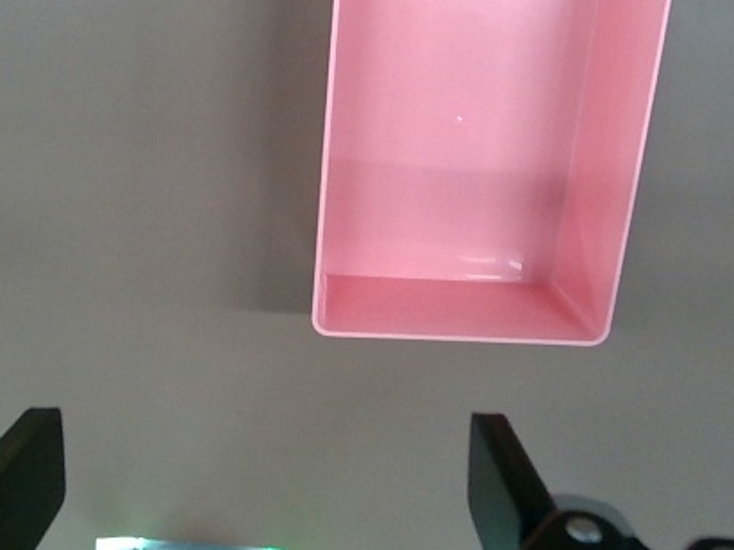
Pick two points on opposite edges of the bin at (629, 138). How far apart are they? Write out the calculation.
Physical size ≈ 25.5 cm
Edges: (325, 119), (644, 144)
Apparent size = √((644 − 325)² + (144 − 119)²) = 320 px
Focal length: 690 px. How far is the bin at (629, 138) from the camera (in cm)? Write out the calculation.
Depth = focal length × physical size / apparent size = 690 × 25.5 / 320 = 55.0 cm
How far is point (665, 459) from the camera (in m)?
0.704
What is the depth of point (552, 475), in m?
0.704
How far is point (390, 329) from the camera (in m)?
0.549
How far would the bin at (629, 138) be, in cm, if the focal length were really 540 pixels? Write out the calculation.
Depth = focal length × physical size / apparent size = 540 × 25.5 / 320 = 43.0 cm
